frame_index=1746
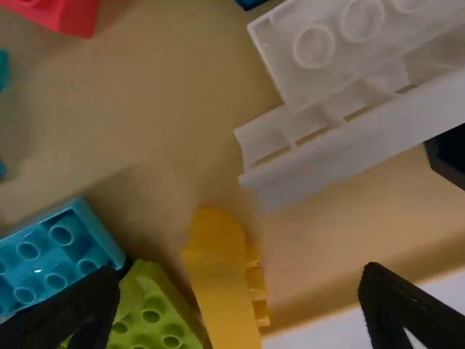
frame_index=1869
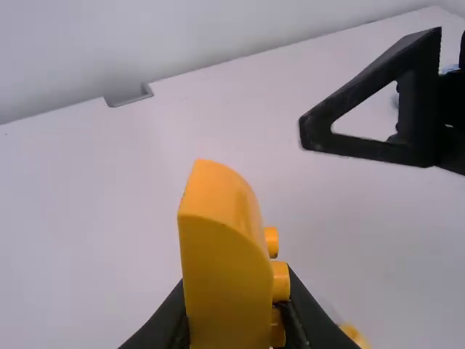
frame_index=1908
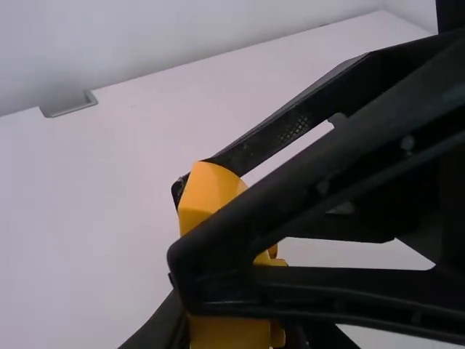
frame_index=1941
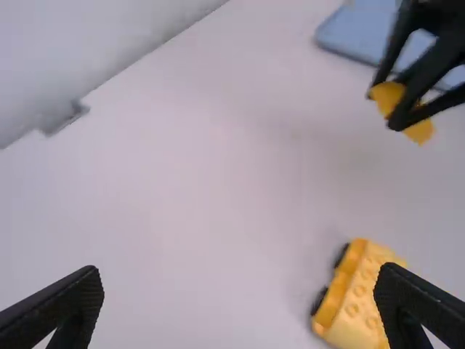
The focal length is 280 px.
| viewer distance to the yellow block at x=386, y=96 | 21.8 cm |
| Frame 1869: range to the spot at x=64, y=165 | 32.6 cm |
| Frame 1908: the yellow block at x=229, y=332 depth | 7.5 cm |
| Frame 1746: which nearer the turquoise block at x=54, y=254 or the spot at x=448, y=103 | the spot at x=448, y=103 |
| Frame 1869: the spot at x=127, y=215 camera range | 29.7 cm |
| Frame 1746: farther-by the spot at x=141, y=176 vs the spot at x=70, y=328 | 5.1 cm |
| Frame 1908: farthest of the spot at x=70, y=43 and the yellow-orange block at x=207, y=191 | the spot at x=70, y=43 |
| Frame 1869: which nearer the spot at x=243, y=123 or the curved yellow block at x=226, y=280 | the curved yellow block at x=226, y=280 |
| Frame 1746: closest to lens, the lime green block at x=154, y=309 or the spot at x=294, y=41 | the spot at x=294, y=41 |
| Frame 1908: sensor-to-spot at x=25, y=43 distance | 32.9 cm |
